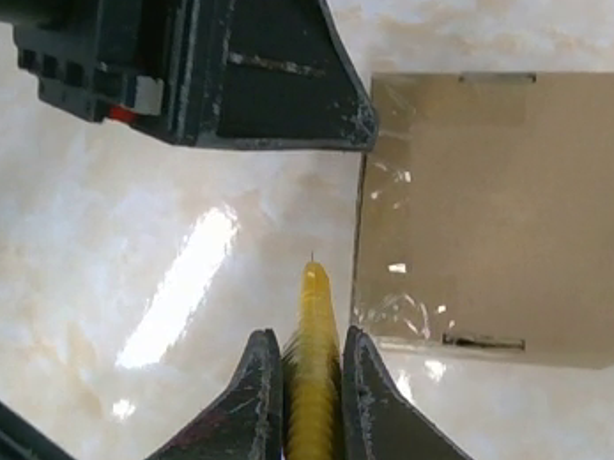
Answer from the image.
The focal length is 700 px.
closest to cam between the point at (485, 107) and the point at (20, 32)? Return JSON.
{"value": "point at (20, 32)"}
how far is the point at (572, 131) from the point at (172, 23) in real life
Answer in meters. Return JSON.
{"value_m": 0.160}
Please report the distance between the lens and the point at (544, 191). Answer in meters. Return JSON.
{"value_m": 0.260}
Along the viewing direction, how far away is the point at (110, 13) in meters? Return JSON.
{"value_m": 0.171}
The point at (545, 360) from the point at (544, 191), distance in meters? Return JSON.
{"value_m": 0.063}
